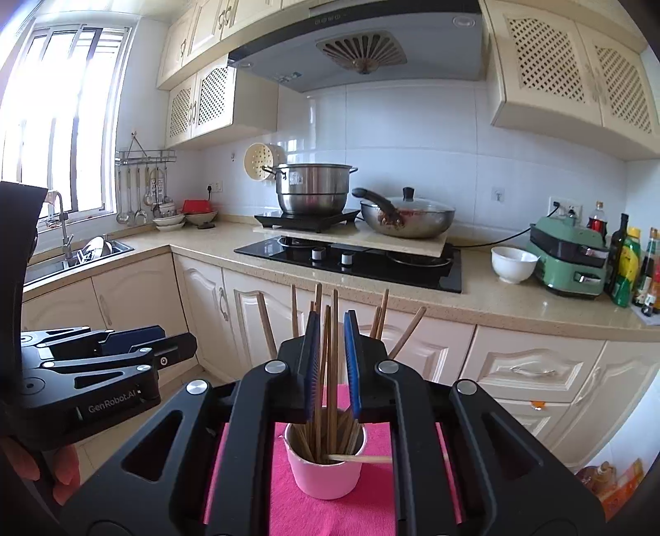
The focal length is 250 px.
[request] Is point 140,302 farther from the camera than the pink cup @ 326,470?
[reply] yes
